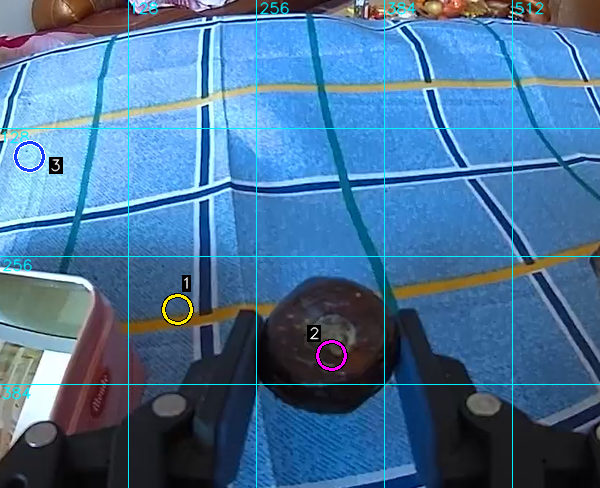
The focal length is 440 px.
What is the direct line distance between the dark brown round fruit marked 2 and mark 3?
25cm
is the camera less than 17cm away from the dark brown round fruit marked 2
yes
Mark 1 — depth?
18cm
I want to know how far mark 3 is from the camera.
25cm
